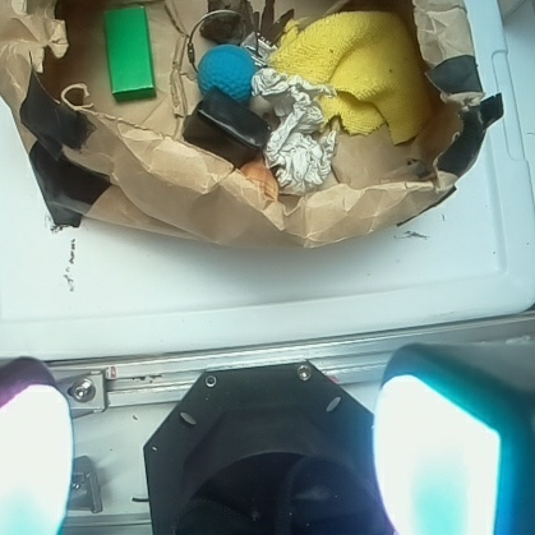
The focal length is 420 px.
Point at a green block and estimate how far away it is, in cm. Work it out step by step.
Location: (129, 51)
Edge pixels: (107, 56), (151, 51)
Span in the image = √((151 − 107)² + (56 − 51)²) = 44 px
Actual span ≈ 3.2 cm
Distance from the camera = focal length × actual span / span in the image = 420 × 3.2 / 44 = 30.5 cm
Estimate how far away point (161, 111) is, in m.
0.304
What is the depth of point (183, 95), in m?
0.303
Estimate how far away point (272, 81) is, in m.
0.269
